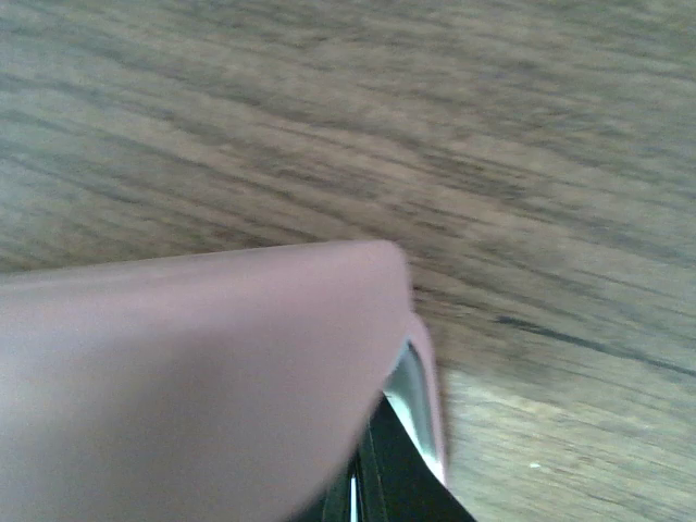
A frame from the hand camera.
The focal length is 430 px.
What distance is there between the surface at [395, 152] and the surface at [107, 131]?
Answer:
7.2 cm.
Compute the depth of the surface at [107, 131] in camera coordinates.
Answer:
10.4 cm.
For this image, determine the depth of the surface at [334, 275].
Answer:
9.3 cm.
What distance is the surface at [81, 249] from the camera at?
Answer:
11.7 cm.
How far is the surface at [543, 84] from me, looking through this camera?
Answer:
8.1 cm.
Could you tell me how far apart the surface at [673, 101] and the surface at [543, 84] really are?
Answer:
2.3 cm.
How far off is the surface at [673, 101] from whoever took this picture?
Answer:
7.7 cm.
